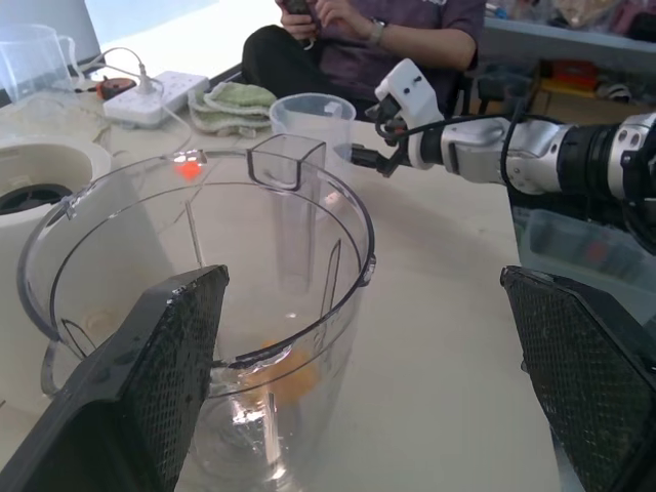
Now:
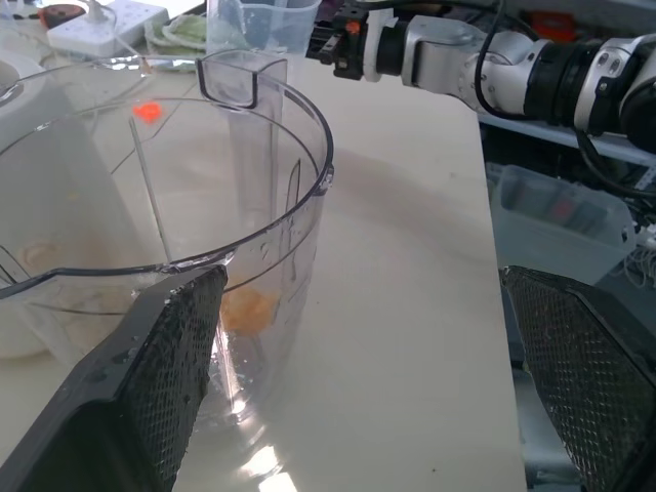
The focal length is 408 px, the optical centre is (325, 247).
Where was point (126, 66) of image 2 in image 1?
[186, 158]
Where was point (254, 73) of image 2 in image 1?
[298, 161]
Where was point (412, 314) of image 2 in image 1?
[446, 373]
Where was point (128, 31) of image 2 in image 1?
[173, 100]
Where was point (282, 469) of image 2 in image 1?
out of view
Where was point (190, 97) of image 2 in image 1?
[239, 181]
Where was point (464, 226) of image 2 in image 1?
[495, 281]
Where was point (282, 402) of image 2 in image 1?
[319, 464]
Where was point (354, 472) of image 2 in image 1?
out of view
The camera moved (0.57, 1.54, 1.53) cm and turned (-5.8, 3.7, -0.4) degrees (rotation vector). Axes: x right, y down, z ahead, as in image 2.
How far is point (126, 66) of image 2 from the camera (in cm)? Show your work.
Match in image 1: (186, 158)
Lens distortion: small
Without the rotation = (186, 158) rotated by (5.8, -3.7, 0.4) degrees = (152, 110)
Shift in y = 110 - 66 = 44 px
Pixels from centre = 110 - 247 = -137 px
Depth = (focal length × move down - pixels from centre × move ahead) / shift = (408 × 1.54 - (-137) × 1.53) / 44 = (628.32 - (-209.61)) / 44 = 837.93 / 44 = 19.0 cm
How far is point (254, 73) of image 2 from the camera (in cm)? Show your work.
Match in image 1: (298, 161)
Lens distortion: small
Without the rotation = (298, 161) rotated by (5.8, -3.7, 0.4) degrees = (271, 116)
Shift in y = 116 - 73 = 43 px
Pixels from centre = 116 - 247 = -131 px
Depth = (focal length × move down - pixels from centre × move ahead) / shift = (408 × 1.54 - (-131) × 1.53) / 43 = (628.32 - (-200.43)) / 43 = 828.75 / 43 = 19.3 cm
